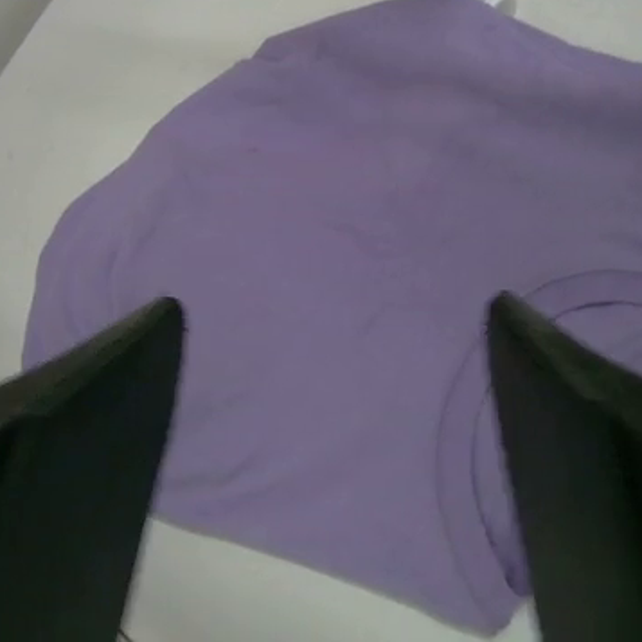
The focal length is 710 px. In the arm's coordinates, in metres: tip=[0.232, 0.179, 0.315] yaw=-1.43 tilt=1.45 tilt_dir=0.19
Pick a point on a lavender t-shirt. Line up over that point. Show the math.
Lavender t-shirt: at (412, 157)
Spot straight below the gripper: (555, 520)
Gap right in the image ≈ -0.058 m
Gap up in the image ≈ 0.234 m
Image right, in the arm's axes = (cos(yaw), sin(yaw)) = (cos(-1.43), sin(-1.43)) = (0.140, -0.990)
Image up, in the arm's axes = (-sin(yaw), cos(yaw)) = (0.990, 0.140)
Move = gap right × image right + gap up × image up = -0.058 × (0.140, -0.990) + 0.234 × (0.990, 0.140) = (0.224, 0.090) m
Goal = tip + move = (0.232, 0.179) + (0.224, 0.090) = (0.456, 0.269) m
Length of the move = √(0.224² + 0.090²) = 0.241 m
Already lined up (within 0.02 m)? 0.241 ≥ 0.02, so no
